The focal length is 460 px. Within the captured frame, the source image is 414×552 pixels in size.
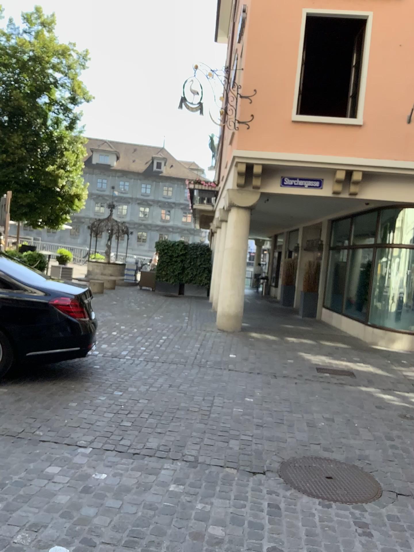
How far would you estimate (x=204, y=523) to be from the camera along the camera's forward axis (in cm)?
261

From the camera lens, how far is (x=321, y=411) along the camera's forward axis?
4691 millimetres

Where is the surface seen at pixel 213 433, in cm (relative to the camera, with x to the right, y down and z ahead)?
(5, 136, 396)

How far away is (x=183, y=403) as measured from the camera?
4.66 meters

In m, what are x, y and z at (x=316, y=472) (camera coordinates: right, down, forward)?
(0.81, 1.47, 3.44)

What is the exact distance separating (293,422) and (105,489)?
2.06m

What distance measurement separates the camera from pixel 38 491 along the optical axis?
9.18ft

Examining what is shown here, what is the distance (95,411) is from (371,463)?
241 cm

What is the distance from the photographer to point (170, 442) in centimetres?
371

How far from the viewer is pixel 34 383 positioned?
16.1 feet

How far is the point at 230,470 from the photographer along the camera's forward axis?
3316 millimetres

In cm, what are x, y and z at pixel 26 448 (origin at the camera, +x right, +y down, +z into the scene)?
(-133, 128, 339)

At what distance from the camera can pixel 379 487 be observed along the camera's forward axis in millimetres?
3283

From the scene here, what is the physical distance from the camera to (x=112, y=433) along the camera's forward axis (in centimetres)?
379
